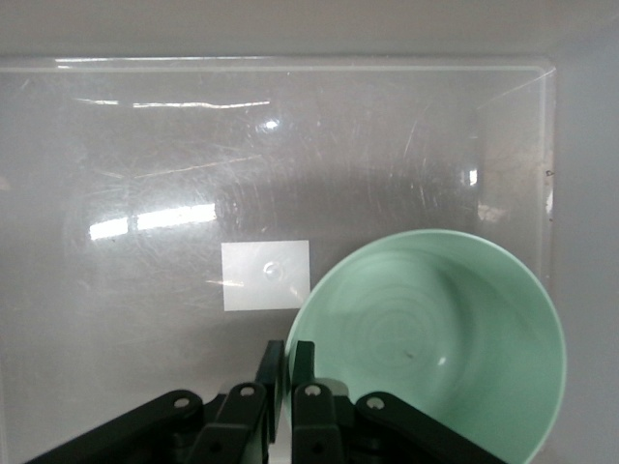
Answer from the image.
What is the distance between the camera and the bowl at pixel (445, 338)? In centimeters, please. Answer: 20.3 centimetres
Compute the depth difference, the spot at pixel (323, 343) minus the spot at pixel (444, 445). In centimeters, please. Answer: 10.3 centimetres
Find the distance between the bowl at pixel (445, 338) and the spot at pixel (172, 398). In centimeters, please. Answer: 14.7 centimetres
